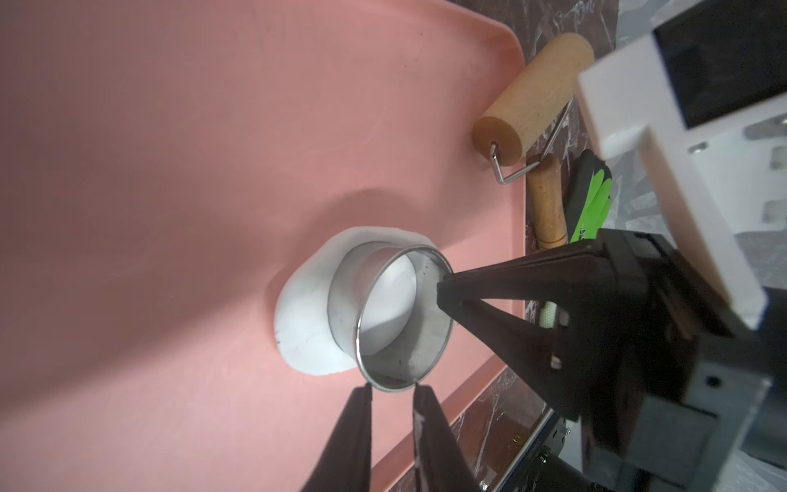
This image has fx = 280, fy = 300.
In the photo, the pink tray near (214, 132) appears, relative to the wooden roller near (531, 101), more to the left.
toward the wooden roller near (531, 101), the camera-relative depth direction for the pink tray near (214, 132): farther
